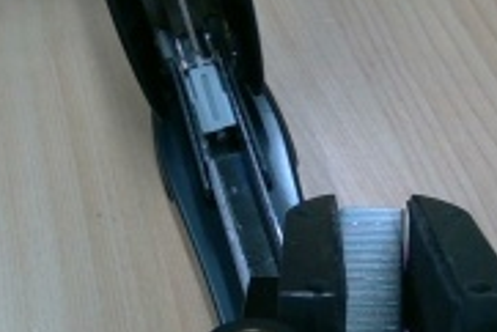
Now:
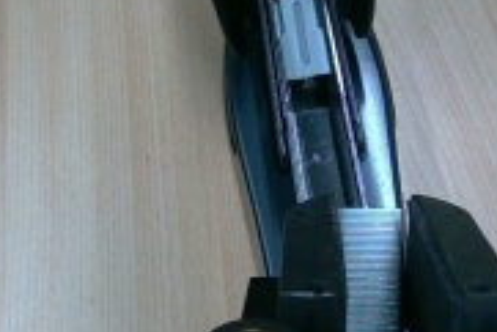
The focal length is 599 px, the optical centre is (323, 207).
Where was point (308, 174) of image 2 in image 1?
[230, 203]
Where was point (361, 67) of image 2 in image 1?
[262, 118]
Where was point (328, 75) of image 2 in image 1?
[234, 126]
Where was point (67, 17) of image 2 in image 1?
[14, 111]
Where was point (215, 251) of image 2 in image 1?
[164, 280]
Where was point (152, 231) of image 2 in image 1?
[110, 273]
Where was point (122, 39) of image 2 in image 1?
[64, 123]
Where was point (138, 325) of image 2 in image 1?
out of view
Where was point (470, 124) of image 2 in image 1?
[357, 152]
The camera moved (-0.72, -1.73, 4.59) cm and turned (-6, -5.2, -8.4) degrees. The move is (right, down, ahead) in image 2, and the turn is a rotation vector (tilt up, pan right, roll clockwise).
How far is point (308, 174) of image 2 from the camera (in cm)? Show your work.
In image 1: (230, 203)
Lens distortion: small
Corrected for the turn = (230, 203) rotated by (6, 5.2, 8.4) degrees = (291, 131)
Parallax in y = 131 − 174 = -43 px
Pixels from centre = 131 − 207 = -76 px
Depth = (focal length × move down − pixels from centre × move ahead) / parallax = (599 × (-1.73) − (-76) × 4.59) / (-43) = (-1036.27 − (-348.84)) / (-43) = -687.43 / (-43) = 16.0 cm
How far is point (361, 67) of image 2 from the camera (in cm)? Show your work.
In image 1: (262, 118)
Lens distortion: small
Corrected for the turn = (262, 118) rotated by (6, 5.2, 8.4) degrees = (334, 49)
Parallax in x = 334 − 361 = -27 px
Pixels from centre = 334 − 323 = 11 px
Depth = (focal length × move right − pixels from centre × move ahead) / parallax = (599 × (-0.72) − 11 × 4.59) / (-27) = (-431.28 − 50.49) / (-27) = -481.77 / (-27) = 17.8 cm
